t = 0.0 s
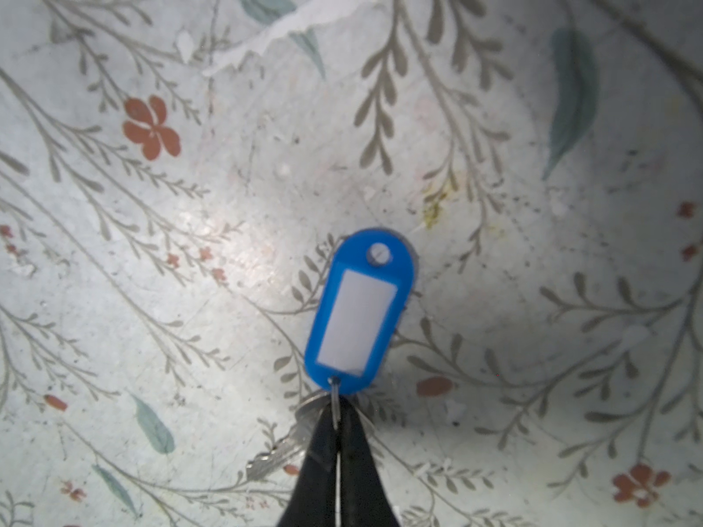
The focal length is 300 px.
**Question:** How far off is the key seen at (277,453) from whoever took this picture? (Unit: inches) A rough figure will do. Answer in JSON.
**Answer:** {"answer_in": 4}

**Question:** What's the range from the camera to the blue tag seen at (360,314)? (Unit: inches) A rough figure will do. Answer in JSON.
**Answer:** {"answer_in": 3}

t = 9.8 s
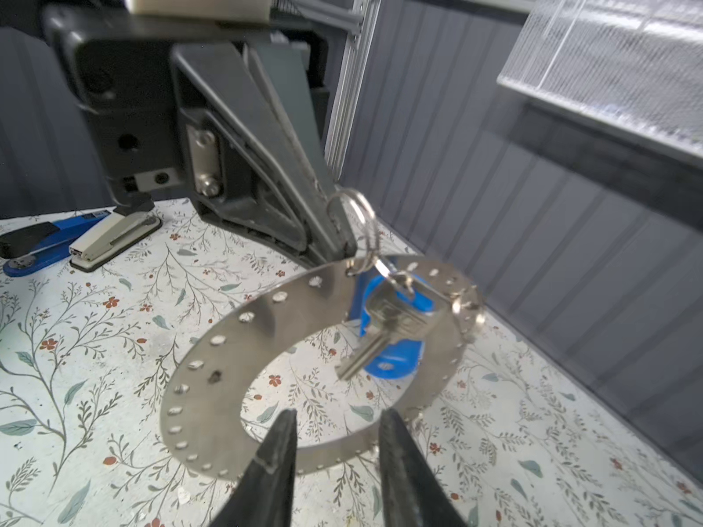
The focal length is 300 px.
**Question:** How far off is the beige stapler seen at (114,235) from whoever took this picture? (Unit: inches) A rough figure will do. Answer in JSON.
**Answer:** {"answer_in": 18}

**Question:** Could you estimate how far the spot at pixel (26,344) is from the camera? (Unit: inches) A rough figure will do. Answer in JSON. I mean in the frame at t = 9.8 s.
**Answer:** {"answer_in": 13}

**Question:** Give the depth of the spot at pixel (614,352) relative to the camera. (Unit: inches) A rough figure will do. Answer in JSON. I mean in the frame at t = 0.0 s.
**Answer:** {"answer_in": 3}

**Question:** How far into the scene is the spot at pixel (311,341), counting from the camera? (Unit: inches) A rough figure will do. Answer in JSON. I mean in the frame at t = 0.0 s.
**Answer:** {"answer_in": 3}

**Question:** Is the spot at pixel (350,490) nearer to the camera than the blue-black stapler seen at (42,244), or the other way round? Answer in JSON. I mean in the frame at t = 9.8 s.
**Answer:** {"answer": "spot at pixel (350,490)"}

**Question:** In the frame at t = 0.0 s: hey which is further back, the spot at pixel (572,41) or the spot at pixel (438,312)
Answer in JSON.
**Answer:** {"answer": "spot at pixel (438,312)"}

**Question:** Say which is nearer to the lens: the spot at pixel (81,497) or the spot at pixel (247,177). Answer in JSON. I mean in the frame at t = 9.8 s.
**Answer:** {"answer": "spot at pixel (247,177)"}

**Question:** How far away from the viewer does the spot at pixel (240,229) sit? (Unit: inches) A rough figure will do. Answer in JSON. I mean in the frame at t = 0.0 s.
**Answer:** {"answer_in": 3}

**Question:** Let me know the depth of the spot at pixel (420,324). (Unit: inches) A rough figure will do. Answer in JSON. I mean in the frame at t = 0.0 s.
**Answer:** {"answer_in": 3}

